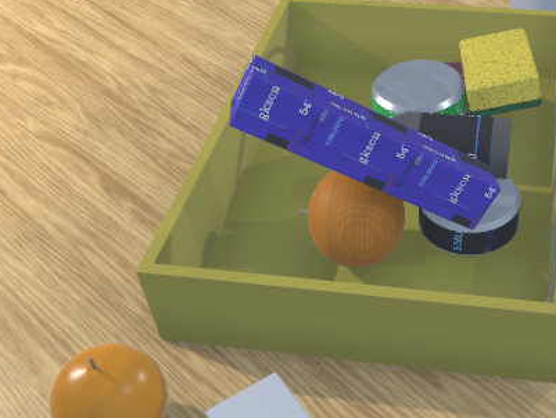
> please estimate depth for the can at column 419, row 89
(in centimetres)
70.9 centimetres.
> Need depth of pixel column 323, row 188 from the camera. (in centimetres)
61.7 centimetres.
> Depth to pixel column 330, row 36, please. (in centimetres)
86.4 centimetres.
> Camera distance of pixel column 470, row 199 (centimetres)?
59.2 centimetres.
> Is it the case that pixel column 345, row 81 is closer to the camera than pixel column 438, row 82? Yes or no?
No.
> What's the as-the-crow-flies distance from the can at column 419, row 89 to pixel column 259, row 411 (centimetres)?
34.0 centimetres.
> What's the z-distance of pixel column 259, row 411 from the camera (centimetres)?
50.4 centimetres.
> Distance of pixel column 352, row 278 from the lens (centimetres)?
64.4 centimetres.
